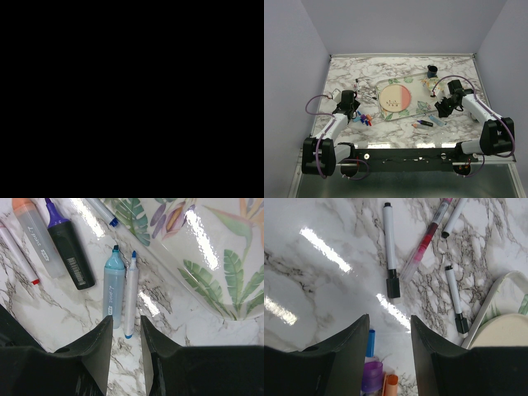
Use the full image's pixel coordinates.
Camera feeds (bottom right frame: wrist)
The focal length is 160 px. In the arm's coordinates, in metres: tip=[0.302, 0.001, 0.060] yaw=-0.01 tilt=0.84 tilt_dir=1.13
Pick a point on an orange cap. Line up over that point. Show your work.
Orange cap: at (391, 385)
Spot straight below the gripper: (374, 310)
Offset right in the image ≈ 0.013 m
Offset up in the image ≈ -0.091 m
Image right, in the arm's axes = (cos(yaw), sin(yaw)) = (cos(-0.01), sin(-0.01)) = (1.000, -0.010)
Image up, in the arm's axes = (-sin(yaw), cos(yaw)) = (0.010, 1.000)
Move = offset right × image right + offset up × image up = 0.013 × (1.000, -0.010) + (-0.091) × (0.010, 1.000) = (0.012, -0.091) m
New position = tip + move = (0.302, 0.001) + (0.012, -0.091) = (0.314, -0.090) m
Length of the move = √(0.012² + (-0.091)²) = 0.092 m
Lined up already (within 0.02 m)? 0.092 ≥ 0.02, so no
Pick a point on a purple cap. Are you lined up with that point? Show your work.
Purple cap: at (372, 376)
Spot straight below the gripper: (374, 310)
Offset right in the image ≈ -0.008 m
Offset up in the image ≈ -0.076 m
Image right, in the arm's axes = (cos(yaw), sin(yaw)) = (cos(-0.01), sin(-0.01)) = (1.000, -0.010)
Image up, in the arm's axes = (-sin(yaw), cos(yaw)) = (0.010, 1.000)
Move = offset right × image right + offset up × image up = -0.008 × (1.000, -0.010) + (-0.076) × (0.010, 1.000) = (-0.009, -0.076) m
New position = tip + move = (0.302, 0.001) + (-0.009, -0.076) = (0.293, -0.075) m
Length of the move = √((-0.009)² + (-0.076)²) = 0.077 m
Lined up (within 0.02 m)? 0.077 ≥ 0.02, so no
